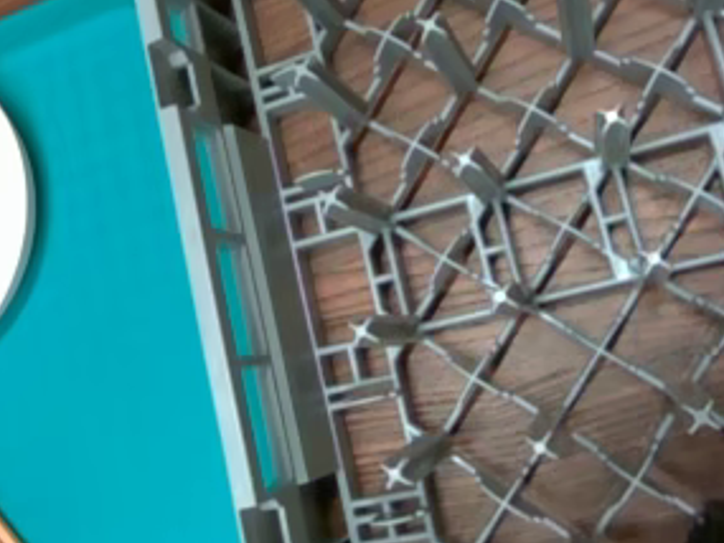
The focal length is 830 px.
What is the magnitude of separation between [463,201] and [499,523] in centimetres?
14.4

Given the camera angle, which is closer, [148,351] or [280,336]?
[280,336]

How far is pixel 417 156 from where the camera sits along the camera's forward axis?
0.384 metres

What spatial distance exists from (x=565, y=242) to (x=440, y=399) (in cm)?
9.0

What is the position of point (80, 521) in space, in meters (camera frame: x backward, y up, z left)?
(-0.437, -0.134, 0.151)

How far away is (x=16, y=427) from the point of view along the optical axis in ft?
1.485

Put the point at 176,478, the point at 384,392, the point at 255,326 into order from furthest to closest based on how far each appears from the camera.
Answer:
the point at 176,478 → the point at 384,392 → the point at 255,326

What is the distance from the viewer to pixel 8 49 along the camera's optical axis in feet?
1.541

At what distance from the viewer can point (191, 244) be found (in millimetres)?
319

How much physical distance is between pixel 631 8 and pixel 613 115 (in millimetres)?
72

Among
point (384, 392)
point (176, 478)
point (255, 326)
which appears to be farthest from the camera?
point (176, 478)

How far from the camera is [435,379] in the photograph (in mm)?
383

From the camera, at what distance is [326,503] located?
1.254 ft

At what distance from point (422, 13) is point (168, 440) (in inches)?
9.82

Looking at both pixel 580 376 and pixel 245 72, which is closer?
pixel 580 376

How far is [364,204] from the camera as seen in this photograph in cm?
36.4

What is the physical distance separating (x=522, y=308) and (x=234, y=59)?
0.189 m

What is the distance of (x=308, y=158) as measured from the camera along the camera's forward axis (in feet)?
1.343

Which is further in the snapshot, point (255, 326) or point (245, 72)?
point (245, 72)

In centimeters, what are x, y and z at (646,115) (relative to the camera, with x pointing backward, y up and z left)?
(-36.2, 6.8, -12.2)

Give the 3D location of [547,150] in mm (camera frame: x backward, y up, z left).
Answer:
(-374, 54, -82)

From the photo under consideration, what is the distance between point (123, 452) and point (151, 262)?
0.334 ft

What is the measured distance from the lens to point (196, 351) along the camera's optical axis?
1.389 ft
